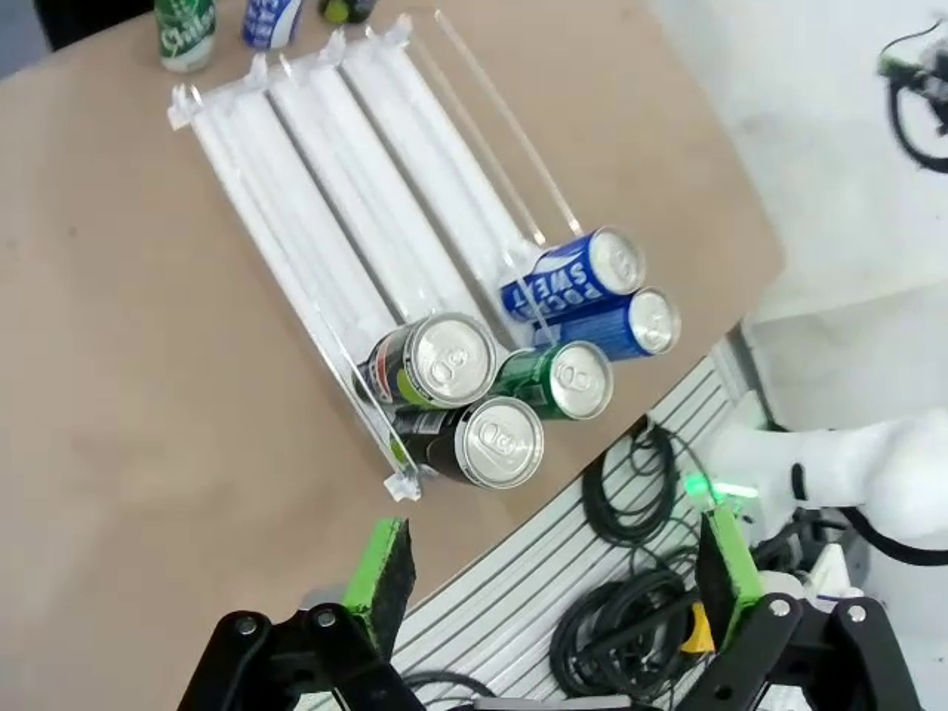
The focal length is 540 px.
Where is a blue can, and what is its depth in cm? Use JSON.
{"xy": [640, 325], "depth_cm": 37.2}
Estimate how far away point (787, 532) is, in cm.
83.6
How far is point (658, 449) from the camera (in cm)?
73.5
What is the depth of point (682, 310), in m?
0.60
